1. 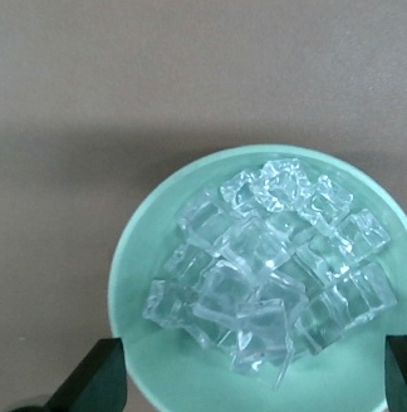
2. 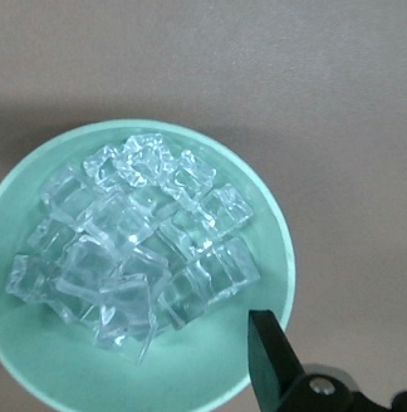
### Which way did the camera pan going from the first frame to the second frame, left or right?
right

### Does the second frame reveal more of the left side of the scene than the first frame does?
no

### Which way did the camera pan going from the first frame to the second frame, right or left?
right

